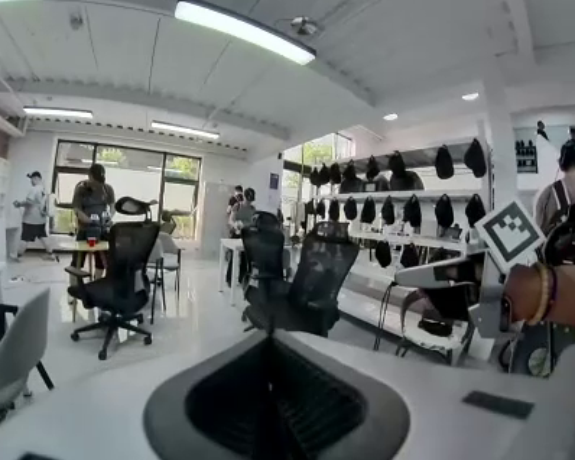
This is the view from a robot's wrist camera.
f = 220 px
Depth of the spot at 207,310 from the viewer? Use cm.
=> About 226.5 cm.
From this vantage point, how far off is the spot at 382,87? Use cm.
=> Close to 240.2 cm.
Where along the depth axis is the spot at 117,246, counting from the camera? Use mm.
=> Depth: 1148 mm.
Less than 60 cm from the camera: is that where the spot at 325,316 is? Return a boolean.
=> false
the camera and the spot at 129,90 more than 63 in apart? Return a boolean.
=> true
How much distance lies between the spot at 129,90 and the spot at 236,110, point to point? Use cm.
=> The distance is about 172.9 cm.
